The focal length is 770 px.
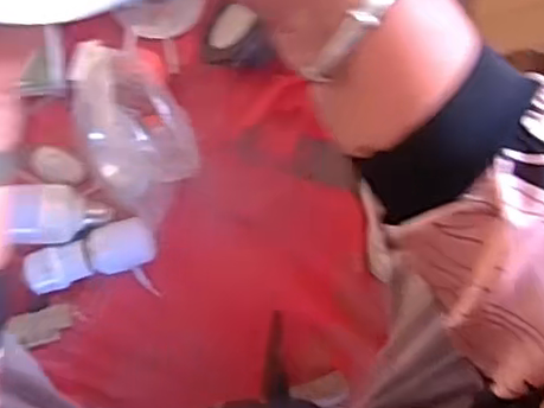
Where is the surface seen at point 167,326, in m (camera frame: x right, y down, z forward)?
(-0.113, 0.133, 0.838)

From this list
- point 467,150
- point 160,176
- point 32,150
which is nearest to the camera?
point 467,150

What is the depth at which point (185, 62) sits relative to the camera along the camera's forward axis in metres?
0.791

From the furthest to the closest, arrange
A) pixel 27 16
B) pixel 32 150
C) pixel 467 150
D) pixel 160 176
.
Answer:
pixel 32 150 > pixel 160 176 > pixel 467 150 > pixel 27 16

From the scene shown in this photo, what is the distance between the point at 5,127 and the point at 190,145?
43.2cm

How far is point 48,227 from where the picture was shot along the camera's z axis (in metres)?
0.751

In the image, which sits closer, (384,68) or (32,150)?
(384,68)

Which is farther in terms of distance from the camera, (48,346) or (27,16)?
(48,346)

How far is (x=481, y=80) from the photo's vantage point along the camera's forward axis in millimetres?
297

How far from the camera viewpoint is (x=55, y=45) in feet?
2.495

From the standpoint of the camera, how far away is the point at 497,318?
31.3 centimetres

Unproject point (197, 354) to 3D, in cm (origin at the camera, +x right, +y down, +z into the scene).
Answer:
(-8.2, 16.4, 84.6)

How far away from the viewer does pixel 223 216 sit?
32.67 inches

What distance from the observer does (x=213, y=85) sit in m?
0.798

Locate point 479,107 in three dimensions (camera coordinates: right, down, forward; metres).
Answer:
(0.080, -0.038, 0.294)

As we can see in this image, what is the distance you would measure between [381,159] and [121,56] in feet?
1.515

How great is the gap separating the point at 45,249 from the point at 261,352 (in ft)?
0.844

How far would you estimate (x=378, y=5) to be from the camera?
10.88 inches

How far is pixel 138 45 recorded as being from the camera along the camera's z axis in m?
0.769

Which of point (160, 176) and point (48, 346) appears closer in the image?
point (160, 176)

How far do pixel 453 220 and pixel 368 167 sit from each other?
0.043 m

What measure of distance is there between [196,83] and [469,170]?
53.9cm

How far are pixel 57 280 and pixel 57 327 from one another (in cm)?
6.4
